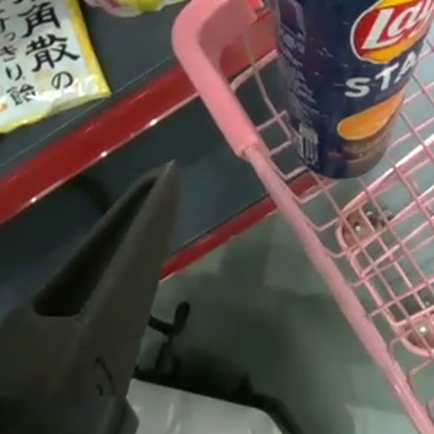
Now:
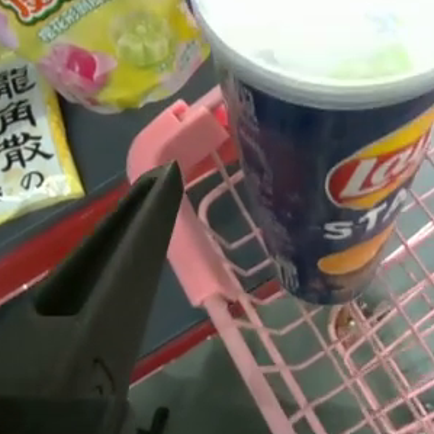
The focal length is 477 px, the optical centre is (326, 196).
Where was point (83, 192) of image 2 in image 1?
[110, 92]
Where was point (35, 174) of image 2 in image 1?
[64, 75]
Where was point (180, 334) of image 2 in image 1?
[202, 236]
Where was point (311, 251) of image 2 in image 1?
[333, 113]
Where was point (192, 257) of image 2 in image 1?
[233, 115]
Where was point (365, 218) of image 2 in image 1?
[380, 75]
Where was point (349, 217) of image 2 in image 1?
[368, 72]
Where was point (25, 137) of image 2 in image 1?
[51, 38]
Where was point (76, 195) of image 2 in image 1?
[103, 94]
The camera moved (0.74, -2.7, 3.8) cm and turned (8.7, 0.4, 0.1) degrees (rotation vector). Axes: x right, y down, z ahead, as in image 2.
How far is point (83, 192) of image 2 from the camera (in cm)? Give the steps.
Same point in image 1: (110, 92)
Lens distortion: small
Without the rotation = (110, 92) rotated by (-8.7, -0.4, -0.1) degrees = (110, 166)
Disparity in x = 110 − 83 = 27 px
Pixels from centre = 110 − 326 = -216 px
Depth = (focal length × move right − pixels from centre × move ahead) ÷ disparity = (477 × 0.74 − (-216) × 3.8) ÷ 27 = (352.98 − (-820.8)) ÷ 27 = 1173.78 ÷ 27 = 43.5 cm
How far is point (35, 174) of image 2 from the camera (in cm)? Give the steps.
Same point in image 1: (64, 75)
Lens distortion: small
Without the rotation = (64, 75) rotated by (-8.7, -0.4, -0.1) degrees = (66, 150)
Disparity in x = 66 − 35 = 31 px
Pixels from centre = 66 − 326 = -260 px
Depth = (focal length × move right − pixels from centre × move ahead) ÷ disparity = (477 × 0.74 − (-260) × 3.8) ÷ 31 = (352.98 − (-988)) ÷ 31 = 1340.98 ÷ 31 = 43.3 cm
